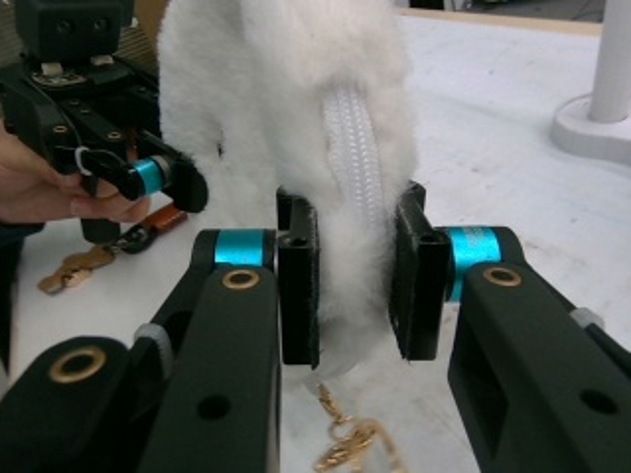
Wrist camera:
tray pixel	Can't see any tray.
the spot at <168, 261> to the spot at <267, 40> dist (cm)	21.7
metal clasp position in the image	<119, 245>
